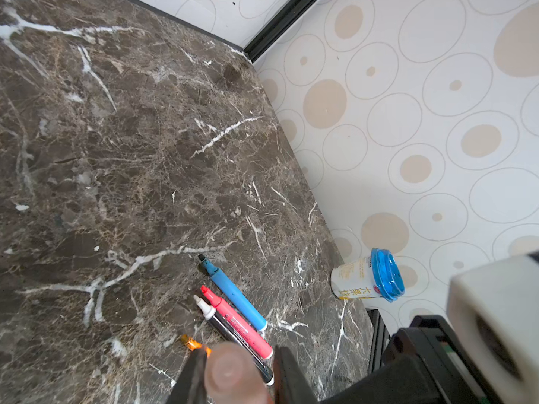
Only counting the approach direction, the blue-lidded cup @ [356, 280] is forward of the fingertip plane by 31.4 cm.
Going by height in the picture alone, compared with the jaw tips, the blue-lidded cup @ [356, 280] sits higher.
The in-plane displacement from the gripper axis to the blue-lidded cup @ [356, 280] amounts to 22.2 cm right and 22.5 cm down.
